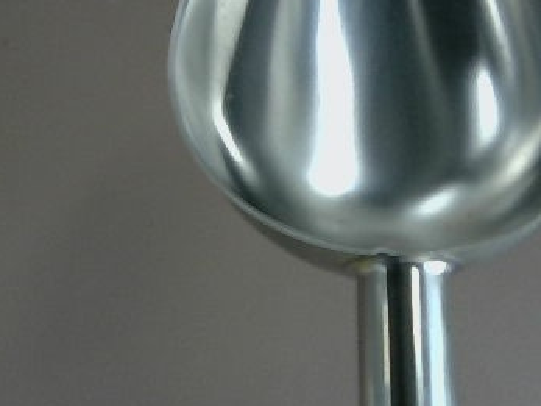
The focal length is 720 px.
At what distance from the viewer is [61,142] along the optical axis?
344 mm

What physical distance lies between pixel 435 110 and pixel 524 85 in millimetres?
17

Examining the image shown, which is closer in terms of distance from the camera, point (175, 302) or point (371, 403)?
point (371, 403)

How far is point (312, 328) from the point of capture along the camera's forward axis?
0.325m

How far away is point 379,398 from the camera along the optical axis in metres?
0.101

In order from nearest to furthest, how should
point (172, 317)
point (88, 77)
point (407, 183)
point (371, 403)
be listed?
1. point (371, 403)
2. point (407, 183)
3. point (172, 317)
4. point (88, 77)

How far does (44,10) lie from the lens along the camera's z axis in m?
0.357

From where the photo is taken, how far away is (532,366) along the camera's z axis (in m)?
0.319

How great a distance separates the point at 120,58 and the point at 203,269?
0.357 feet

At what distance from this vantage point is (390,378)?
10.1cm

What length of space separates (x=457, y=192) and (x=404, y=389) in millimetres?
39

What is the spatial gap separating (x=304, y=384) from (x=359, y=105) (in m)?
0.217

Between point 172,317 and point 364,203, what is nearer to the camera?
point 364,203

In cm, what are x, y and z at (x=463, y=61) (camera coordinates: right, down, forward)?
(3.4, -2.5, 12.5)

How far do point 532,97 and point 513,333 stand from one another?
0.221 m

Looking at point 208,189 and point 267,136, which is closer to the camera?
point 267,136

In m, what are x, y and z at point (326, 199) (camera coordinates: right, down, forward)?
(0.010, -0.001, 0.124)

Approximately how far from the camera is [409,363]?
0.330ft

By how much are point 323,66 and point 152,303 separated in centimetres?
22.1

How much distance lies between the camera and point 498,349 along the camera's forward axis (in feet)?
1.053

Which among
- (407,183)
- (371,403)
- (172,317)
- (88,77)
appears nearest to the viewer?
(371,403)

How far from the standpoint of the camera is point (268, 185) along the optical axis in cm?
12.6

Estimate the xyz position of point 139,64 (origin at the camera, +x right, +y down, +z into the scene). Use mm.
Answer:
(-62, -66, 351)
